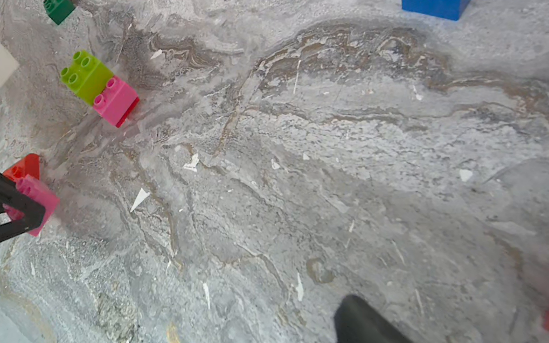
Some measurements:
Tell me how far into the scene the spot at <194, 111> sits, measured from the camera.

About 11.3 in

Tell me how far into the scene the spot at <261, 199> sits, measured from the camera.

About 9.7 in

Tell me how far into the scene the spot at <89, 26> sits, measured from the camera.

About 14.8 in

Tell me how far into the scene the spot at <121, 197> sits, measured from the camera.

About 10.9 in

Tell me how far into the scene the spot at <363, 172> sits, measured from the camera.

About 9.3 in

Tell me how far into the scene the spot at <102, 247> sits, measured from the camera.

About 10.5 in

